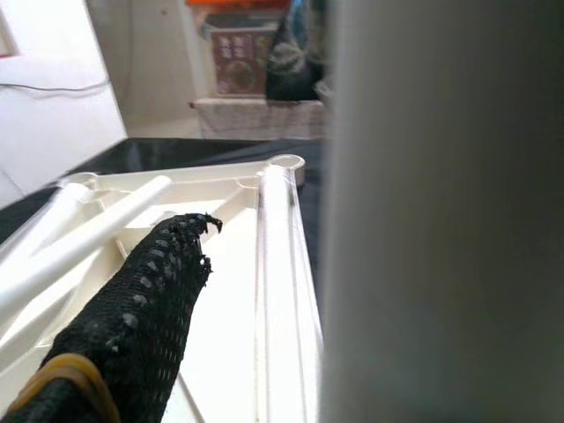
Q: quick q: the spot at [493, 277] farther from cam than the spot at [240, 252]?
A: Nope.
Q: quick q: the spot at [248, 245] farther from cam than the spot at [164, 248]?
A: Yep.
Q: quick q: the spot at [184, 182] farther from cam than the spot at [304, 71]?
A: Nope.
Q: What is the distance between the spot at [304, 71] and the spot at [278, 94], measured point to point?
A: The estimated distance from the spot at [278, 94] to the spot at [304, 71] is 3.8 in.
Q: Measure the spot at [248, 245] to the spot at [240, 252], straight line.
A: A straight line from the spot at [248, 245] to the spot at [240, 252] would be 0.6 in long.
